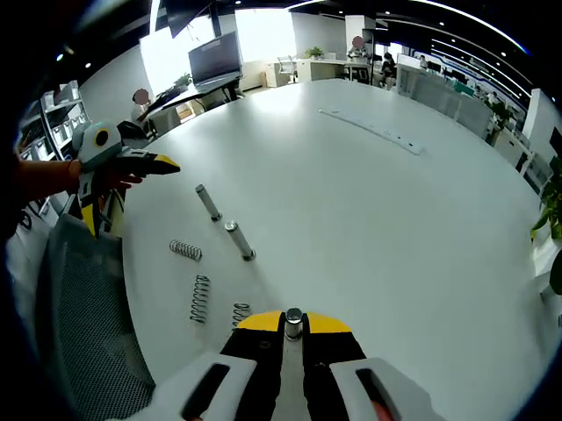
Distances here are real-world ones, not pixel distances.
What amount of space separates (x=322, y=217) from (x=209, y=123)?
0.529m

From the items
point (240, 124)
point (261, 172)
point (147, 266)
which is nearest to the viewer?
point (147, 266)

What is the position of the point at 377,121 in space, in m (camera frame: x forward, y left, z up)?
(0.408, -0.238, 0.280)

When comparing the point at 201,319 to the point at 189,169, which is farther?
the point at 189,169

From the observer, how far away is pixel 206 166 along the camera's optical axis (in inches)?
13.26

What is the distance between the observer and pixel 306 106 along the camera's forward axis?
0.497 m

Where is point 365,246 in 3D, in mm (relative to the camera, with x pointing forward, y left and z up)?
(200, -88, -25)

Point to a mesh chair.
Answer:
(89, 317)

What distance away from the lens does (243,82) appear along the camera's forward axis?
3306mm

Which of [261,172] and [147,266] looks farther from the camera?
[261,172]

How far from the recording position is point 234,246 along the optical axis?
218 mm

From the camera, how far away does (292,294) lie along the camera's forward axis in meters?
0.177

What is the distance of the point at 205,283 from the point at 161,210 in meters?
0.183

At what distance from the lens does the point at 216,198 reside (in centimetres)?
27.3

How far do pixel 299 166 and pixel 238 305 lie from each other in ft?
0.757

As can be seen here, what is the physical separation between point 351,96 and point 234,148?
0.541 m

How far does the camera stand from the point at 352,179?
0.270 meters

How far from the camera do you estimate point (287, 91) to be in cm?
65.4
